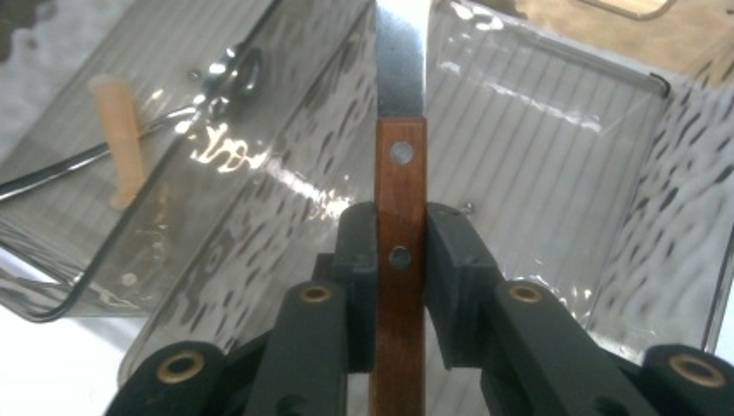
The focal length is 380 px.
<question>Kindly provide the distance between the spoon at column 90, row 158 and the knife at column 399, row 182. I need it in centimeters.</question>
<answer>22.0</answer>
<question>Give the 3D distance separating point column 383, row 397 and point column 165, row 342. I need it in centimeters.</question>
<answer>8.3</answer>
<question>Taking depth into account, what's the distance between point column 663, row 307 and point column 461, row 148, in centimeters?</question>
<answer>11.8</answer>
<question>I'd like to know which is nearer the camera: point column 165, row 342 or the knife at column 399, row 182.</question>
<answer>knife at column 399, row 182</answer>
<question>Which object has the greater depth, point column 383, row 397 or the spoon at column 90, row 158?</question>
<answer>spoon at column 90, row 158</answer>
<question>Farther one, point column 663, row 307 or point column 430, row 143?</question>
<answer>point column 430, row 143</answer>
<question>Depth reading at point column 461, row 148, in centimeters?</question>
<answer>21.4</answer>
